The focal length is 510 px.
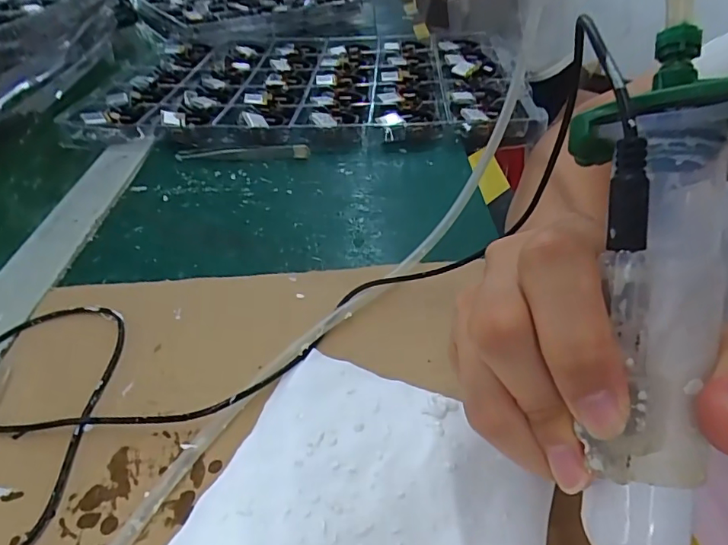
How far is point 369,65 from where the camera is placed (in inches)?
23.58

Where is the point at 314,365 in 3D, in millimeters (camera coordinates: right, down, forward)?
(-24, 45, 244)

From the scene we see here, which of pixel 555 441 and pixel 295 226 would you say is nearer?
pixel 555 441

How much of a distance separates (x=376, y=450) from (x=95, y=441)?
0.122 meters

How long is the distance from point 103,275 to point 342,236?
0.503ft

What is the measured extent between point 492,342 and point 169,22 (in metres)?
0.805

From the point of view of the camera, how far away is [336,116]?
1.589 ft

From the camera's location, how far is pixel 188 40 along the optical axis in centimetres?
66.9

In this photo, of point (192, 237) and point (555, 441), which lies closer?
point (555, 441)

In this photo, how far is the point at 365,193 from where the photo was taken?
15.34 inches

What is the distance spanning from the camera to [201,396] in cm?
24.1

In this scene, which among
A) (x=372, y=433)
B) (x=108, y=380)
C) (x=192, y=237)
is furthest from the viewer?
(x=192, y=237)

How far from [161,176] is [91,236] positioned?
3.51 inches

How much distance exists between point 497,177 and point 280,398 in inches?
10.44

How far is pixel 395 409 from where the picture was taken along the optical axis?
22.4 centimetres

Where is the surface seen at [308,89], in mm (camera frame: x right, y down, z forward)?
(-58, -189, 527)

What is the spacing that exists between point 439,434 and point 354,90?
413mm

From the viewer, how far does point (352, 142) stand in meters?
0.450

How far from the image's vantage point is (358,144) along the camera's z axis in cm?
45.2

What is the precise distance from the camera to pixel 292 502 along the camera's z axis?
0.192 metres

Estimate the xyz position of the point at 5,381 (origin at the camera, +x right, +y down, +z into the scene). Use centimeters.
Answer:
(-17.5, 5.3, 24.9)

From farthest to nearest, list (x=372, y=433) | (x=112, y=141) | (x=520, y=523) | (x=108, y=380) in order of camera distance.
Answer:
(x=112, y=141) → (x=108, y=380) → (x=372, y=433) → (x=520, y=523)

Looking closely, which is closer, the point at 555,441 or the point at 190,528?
the point at 555,441
